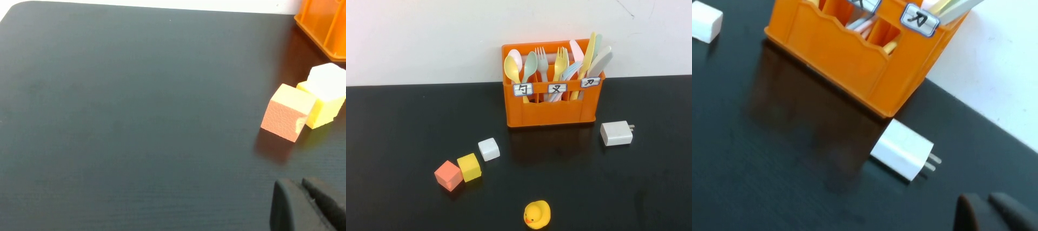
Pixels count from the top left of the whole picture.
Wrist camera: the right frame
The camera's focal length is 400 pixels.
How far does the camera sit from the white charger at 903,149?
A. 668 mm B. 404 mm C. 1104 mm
B. 404 mm
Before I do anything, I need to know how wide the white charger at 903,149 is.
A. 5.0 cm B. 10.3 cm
A. 5.0 cm
